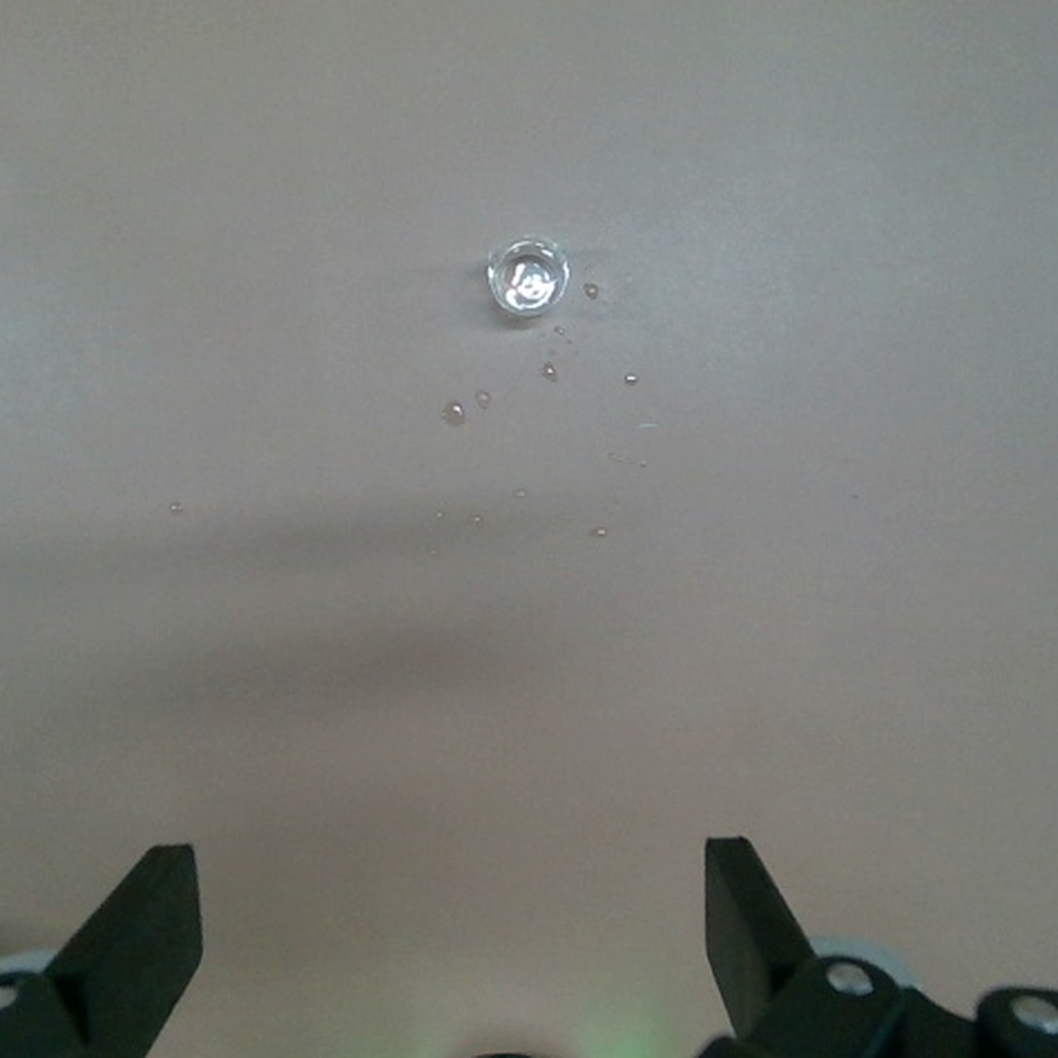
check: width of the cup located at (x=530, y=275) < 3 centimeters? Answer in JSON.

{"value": false}

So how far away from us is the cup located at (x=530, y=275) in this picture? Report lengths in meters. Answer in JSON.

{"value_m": 0.601}

